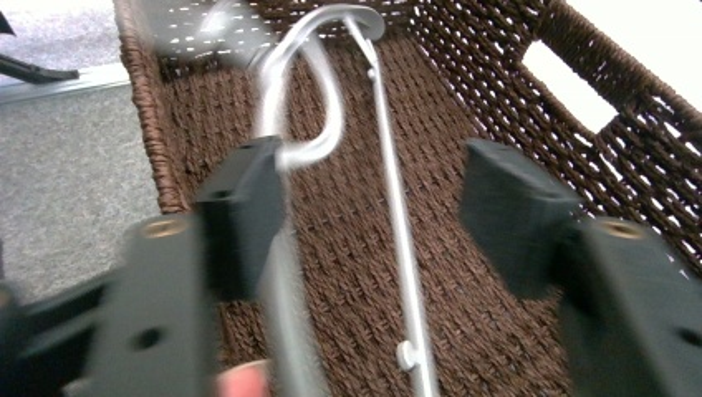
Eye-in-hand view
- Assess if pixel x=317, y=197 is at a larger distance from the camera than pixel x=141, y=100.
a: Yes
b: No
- a
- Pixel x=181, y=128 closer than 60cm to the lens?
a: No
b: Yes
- b
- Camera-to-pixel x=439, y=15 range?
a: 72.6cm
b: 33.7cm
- b
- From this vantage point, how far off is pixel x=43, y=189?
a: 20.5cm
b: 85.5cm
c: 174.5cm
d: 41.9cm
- b
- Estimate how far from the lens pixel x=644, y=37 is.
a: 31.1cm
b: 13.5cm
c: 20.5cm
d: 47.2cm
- d
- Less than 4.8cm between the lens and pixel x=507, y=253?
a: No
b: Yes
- a
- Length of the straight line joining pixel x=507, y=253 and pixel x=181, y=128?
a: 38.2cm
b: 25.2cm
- b
